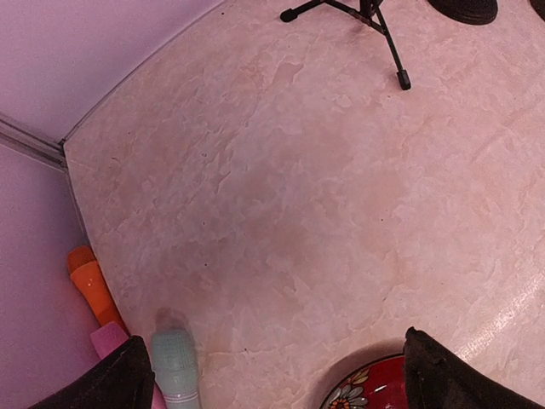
Input: Would a gripper entering from the left border of the photo reach the glittery microphone at column 173, row 349 sooner than one entering from the right border?
Output: yes
Input: If this photo were mirrored side-to-side, on which side of centre would the glittery microphone at column 173, row 349 be: right or left?
Output: right
